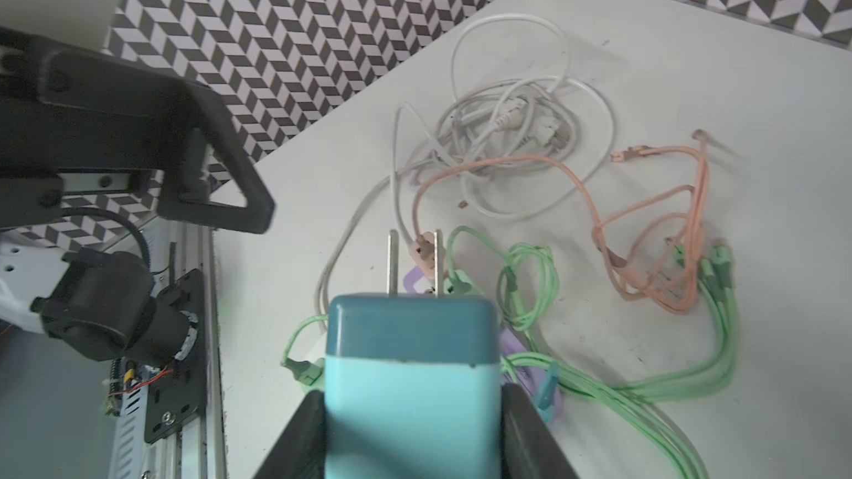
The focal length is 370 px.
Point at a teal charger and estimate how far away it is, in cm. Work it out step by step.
Location: (412, 352)
Edge pixels: (325, 407), (500, 407)
Span in pixels = 500 − 325 = 175 px
True span ≈ 3.7 cm
Distance from the camera = focal length × true span ÷ span in pixels = 370 × 3.7 ÷ 175 = 7.8 cm
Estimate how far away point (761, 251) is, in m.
0.284
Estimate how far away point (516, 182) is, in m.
0.408
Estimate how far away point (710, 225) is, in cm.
31.0
